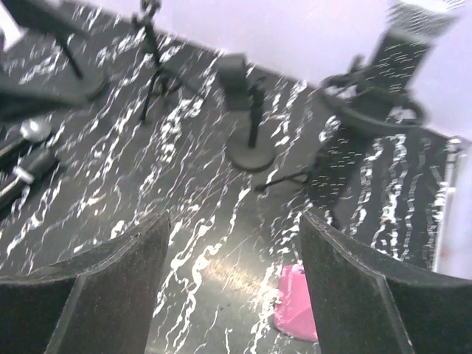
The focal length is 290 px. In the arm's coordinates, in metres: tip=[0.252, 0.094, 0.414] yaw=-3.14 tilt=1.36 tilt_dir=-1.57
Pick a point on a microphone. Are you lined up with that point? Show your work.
Microphone: at (394, 63)
Going straight down, the gripper lands at: (228, 301)
Gap right in the image ≈ 0.129 m
Gap up in the image ≈ 0.139 m
Image right, in the arm's axes = (cos(yaw), sin(yaw)) = (cos(-3.14), sin(-3.14)) = (-1.000, -0.002)
Image up, in the arm's axes = (-sin(yaw), cos(yaw)) = (0.002, -1.000)
Move = gap right × image right + gap up × image up = 0.129 × (-1.000, -0.002) + 0.139 × (0.002, -1.000) = (-0.129, -0.139) m
Goal = tip + move = (0.252, 0.094) + (-0.129, -0.139) = (0.123, -0.045) m
Distance to move = √((-0.129)² + (-0.139)²) = 0.190 m
Lined up (within 0.02 m)? 0.190 ≥ 0.02, so no
